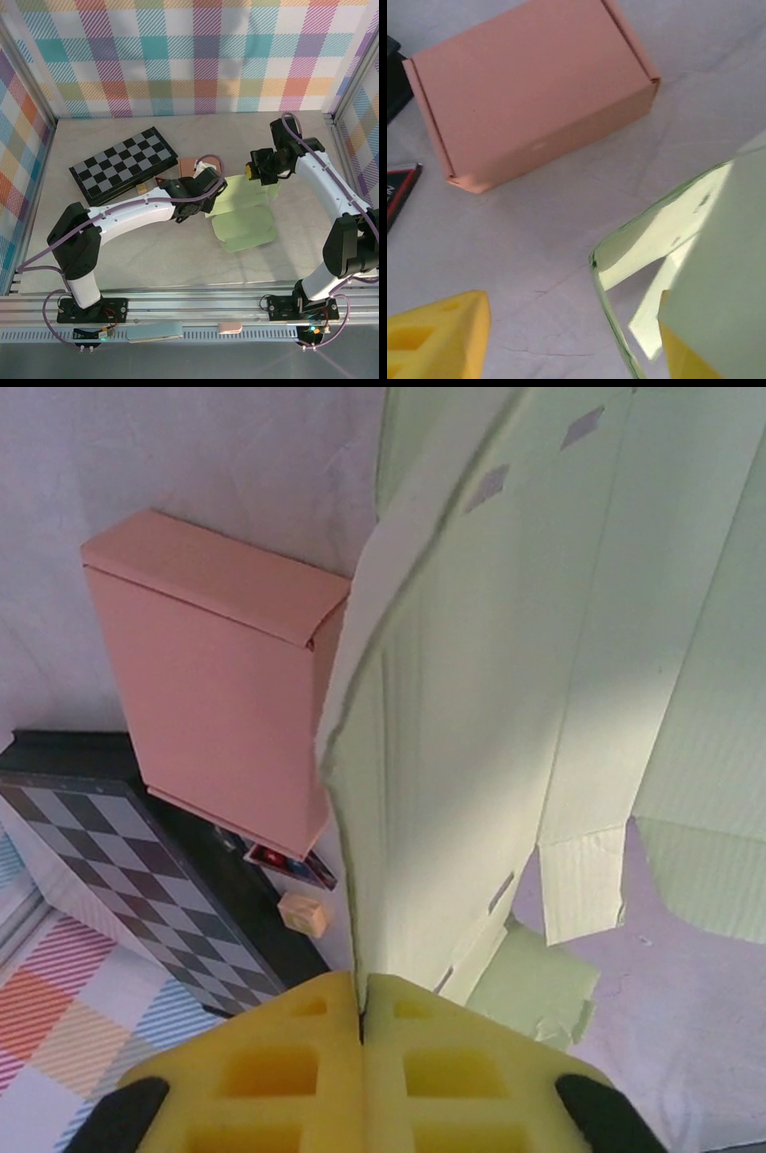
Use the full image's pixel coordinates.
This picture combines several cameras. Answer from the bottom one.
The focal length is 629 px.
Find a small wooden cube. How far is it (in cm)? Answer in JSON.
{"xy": [305, 911], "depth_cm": 45.3}
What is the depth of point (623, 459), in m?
0.155
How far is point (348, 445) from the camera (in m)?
0.207
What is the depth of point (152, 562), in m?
0.238
